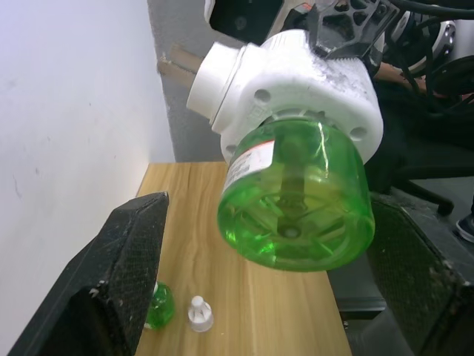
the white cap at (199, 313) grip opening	26mm.
